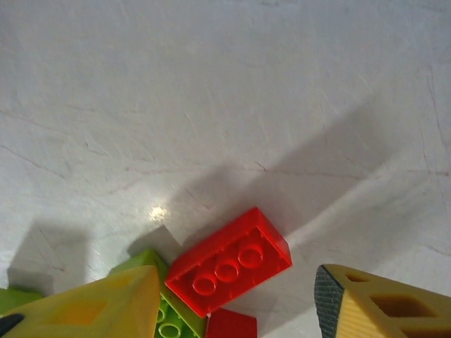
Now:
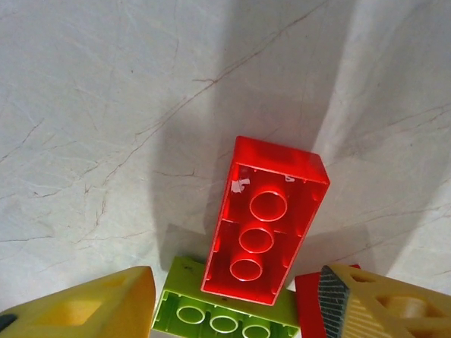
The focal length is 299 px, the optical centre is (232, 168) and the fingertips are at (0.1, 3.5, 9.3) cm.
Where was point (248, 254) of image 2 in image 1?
[214, 278]
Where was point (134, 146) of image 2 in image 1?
[188, 167]
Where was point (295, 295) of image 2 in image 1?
[208, 319]
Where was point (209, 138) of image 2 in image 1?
[235, 194]
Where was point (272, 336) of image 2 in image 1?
out of view
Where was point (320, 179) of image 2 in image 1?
[287, 260]
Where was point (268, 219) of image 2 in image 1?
[244, 265]
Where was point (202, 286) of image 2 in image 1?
[168, 281]
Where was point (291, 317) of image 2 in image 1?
[202, 332]
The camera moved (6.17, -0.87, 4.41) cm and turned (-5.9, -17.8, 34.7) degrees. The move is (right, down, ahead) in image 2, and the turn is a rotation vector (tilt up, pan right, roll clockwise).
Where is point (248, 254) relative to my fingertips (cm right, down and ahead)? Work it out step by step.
Same point in image 1: (214, 278)
Lens distortion: small
Corrected for the turn = (214, 278) rotated by (5.9, 17.8, -34.7) degrees = (362, 214)
Shift in x = 362 - 248 = 114 px
Pixels from centre = 362 - 232 = 130 px
Depth = (focal length * move right - pixels from centre * move ahead) / shift = (299 * 6.17 - 130 * 4.41) / 114 = (1844.83 - 573.3) / 114 = 1271.53 / 114 = 11.2 cm
Right of the camera = (x - centre x) * depth / focal length = (248 - 232) * 11.2 / 299 = 0.6 cm
Down from the camera = (y - centre y) * depth / focal length = (254 - 168) * 11.2 / 299 = 3.2 cm
Offset = (right, down, depth) - fingertips = (0.6, 3.2, 11.2) - (0.1, 3.5, 9.3) = (0.5, -0.3, 1.9) cm
Would the fingertips close on that exact spot? no
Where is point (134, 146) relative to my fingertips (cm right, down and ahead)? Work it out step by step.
Same point in image 1: (188, 167)
Lens distortion: small
Corrected for the turn = (188, 167) rotated by (5.9, 17.8, -34.7) degrees = (274, 135)
Shift in x = 274 - 134 = 140 px
Pixels from centre = 274 - 232 = 42 px
Depth = (focal length * move right - pixels from centre * move ahead) / shift = (299 * 6.17 - 42 * 4.41) / 140 = (1844.83 - 185.22) / 140 = 1659.61 / 140 = 11.9 cm
Right of the camera = (x - centre x) * depth / focal length = (134 - 232) * 11.9 / 299 = -3.9 cm
Down from the camera = (y - centre y) * depth / focal length = (146 - 168) * 11.9 / 299 = -0.9 cm
Offset = (right, down, depth) - fingertips = (-3.9, -0.9, 11.9) - (0.1, 3.5, 9.3) = (-4.0, -4.4, 2.6) cm
Would the fingertips close on that exact spot? no
